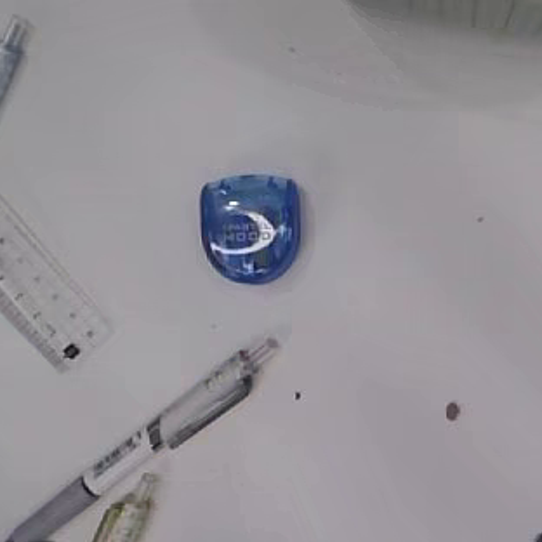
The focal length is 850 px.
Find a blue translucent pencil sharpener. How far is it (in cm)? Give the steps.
Pixel: (247, 212)
Edge pixels: (250, 176), (250, 284)
Size in the image = 284 - 176 = 108 px
Actual size ≈ 4.0 cm
Depth = focal length · actual size / size in the image = 850 · 4.0 / 108 = 31.5 cm
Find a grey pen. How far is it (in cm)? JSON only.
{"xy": [228, 383], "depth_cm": 33.1}
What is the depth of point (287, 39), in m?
0.32
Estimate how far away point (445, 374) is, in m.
0.33
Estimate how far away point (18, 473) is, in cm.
35.8
